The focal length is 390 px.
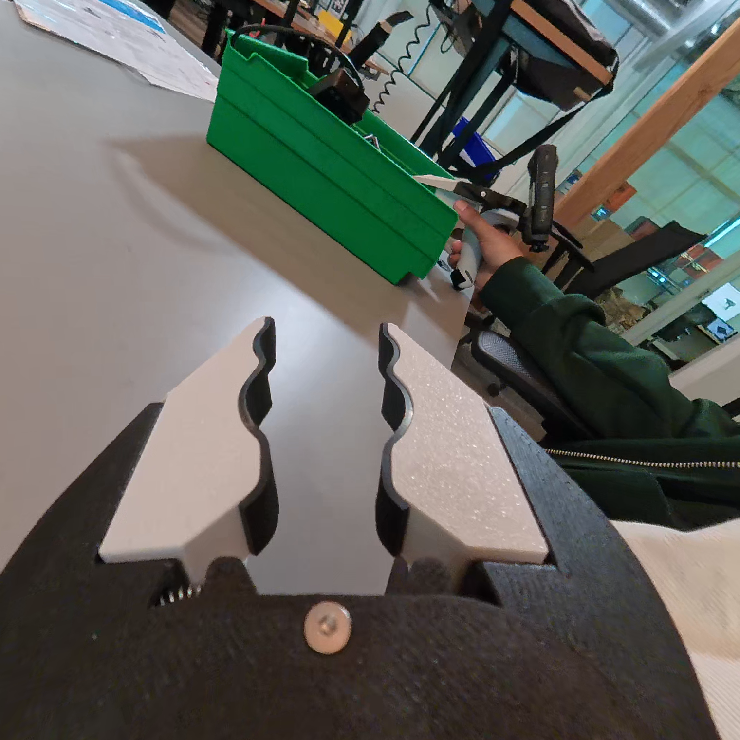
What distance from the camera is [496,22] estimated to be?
1.335 metres

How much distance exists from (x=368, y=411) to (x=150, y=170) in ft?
0.884

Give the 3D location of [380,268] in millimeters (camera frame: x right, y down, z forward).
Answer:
(9, -116, 441)

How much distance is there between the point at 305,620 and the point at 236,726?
0.012 metres

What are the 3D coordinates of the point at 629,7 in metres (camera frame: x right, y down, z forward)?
(2.893, -4.126, 4.633)

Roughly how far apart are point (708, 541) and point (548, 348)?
8.17 inches

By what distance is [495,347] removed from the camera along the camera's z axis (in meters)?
0.415

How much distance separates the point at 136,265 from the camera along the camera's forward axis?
0.232 metres

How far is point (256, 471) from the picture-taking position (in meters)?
0.075

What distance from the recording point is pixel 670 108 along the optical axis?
2.219 m

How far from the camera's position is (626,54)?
16.936ft

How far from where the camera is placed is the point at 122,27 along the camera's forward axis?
1.600 feet

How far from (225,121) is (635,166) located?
2.760 m

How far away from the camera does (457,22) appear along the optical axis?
1.571 meters

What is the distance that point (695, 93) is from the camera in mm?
2171

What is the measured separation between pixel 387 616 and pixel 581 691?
23 mm

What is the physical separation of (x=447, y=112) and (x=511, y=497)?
1.829 metres

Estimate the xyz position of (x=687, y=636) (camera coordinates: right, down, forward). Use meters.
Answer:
(0.161, 0.136, 0.223)
